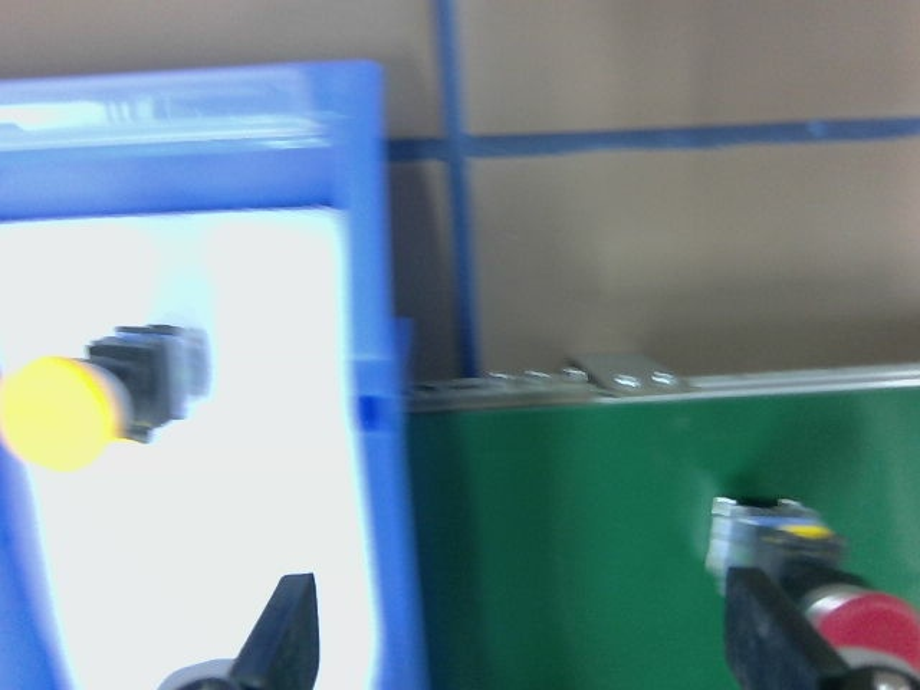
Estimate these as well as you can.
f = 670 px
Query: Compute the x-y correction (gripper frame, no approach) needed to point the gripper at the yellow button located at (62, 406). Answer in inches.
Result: left by 5.5 inches; up by 1.3 inches
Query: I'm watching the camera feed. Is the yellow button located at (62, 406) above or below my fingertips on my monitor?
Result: above
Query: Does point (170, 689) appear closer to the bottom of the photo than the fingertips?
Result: yes
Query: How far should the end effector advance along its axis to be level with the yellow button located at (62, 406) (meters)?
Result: around 0.054 meters
